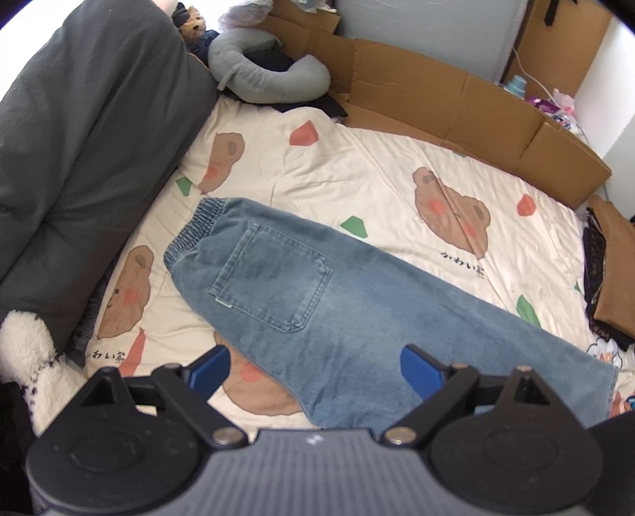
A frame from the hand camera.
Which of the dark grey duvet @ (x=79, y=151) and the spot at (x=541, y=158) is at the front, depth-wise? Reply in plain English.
Comparing the dark grey duvet @ (x=79, y=151) with the spot at (x=541, y=158), the nearer to the camera is the dark grey duvet @ (x=79, y=151).
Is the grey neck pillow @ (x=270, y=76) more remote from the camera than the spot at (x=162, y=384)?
Yes.
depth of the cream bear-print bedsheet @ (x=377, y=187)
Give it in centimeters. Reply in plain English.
The cream bear-print bedsheet @ (x=377, y=187) sits 61.0 centimeters from the camera.
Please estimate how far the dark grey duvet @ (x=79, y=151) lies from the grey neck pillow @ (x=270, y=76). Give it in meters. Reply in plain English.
The dark grey duvet @ (x=79, y=151) and the grey neck pillow @ (x=270, y=76) sit about 0.451 meters from each other.
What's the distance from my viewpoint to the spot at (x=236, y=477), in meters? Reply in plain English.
The estimated depth of the spot at (x=236, y=477) from the camera is 0.045 meters.
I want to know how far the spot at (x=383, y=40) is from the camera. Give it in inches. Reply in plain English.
The camera sees the spot at (x=383, y=40) at a depth of 21.7 inches.
